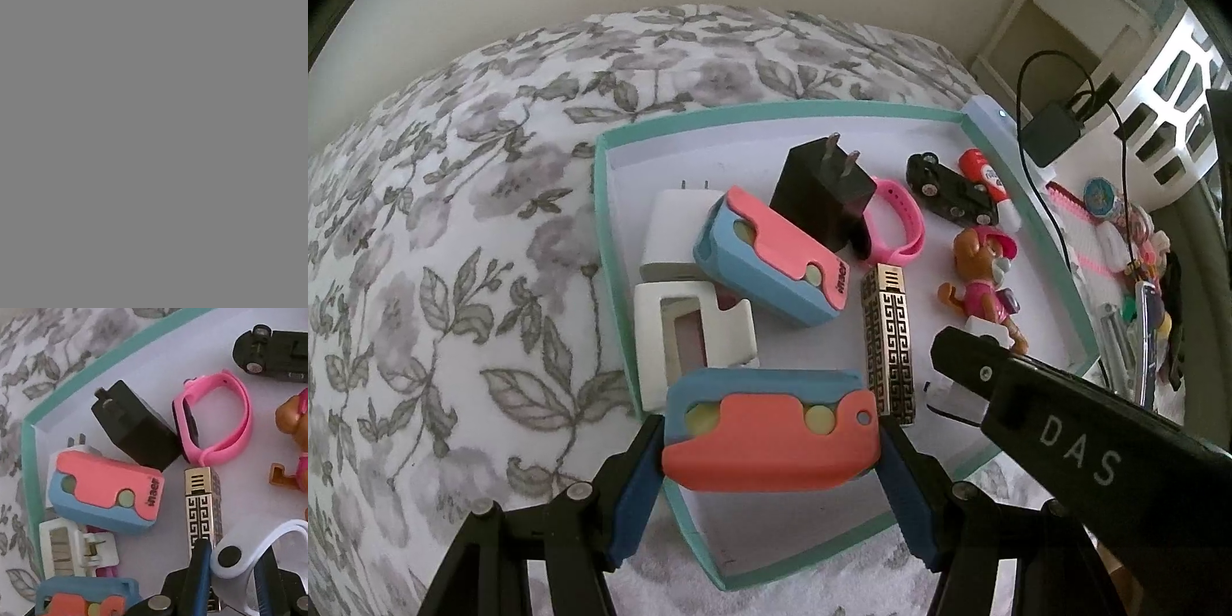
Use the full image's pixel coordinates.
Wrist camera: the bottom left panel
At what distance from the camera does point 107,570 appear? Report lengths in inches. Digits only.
7.0
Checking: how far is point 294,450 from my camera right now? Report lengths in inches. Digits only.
6.2
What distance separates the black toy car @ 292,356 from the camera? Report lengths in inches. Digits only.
6.0
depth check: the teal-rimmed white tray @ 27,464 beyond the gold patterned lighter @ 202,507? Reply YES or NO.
YES
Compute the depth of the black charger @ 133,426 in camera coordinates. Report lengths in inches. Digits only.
6.0
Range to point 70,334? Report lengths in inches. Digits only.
12.1
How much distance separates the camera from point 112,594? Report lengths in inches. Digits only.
5.1
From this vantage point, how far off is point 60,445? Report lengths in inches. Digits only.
9.7
